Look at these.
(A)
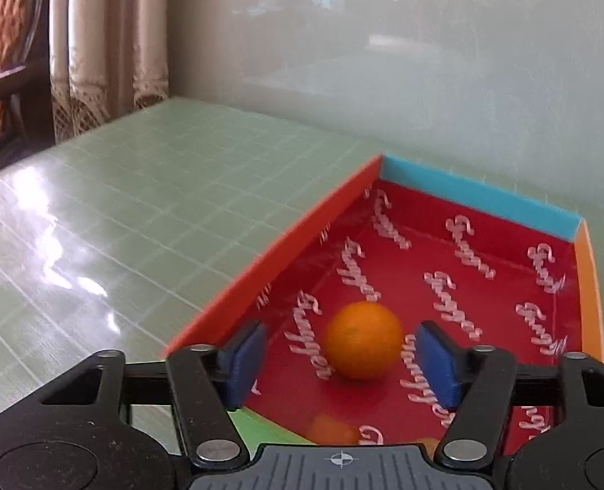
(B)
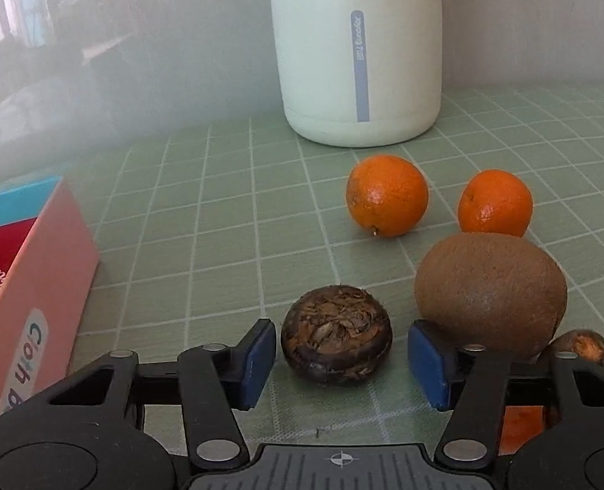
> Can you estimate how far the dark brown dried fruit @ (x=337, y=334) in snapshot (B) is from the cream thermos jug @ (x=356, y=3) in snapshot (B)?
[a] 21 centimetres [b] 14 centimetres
a
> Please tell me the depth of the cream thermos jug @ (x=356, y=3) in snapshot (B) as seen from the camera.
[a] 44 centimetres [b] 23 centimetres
b
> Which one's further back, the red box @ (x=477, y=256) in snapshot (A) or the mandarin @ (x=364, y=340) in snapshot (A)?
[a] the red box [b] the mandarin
a
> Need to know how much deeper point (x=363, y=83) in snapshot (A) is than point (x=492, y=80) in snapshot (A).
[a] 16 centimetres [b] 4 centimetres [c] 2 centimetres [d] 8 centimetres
d
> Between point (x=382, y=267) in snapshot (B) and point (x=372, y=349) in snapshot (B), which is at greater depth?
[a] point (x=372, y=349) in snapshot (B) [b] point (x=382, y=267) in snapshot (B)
b
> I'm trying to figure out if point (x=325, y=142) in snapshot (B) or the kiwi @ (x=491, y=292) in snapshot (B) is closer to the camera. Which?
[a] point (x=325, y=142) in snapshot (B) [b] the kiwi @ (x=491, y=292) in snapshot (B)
b
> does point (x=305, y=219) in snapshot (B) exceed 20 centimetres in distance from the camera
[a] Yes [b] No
a
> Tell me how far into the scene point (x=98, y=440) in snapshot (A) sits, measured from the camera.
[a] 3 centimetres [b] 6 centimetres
b
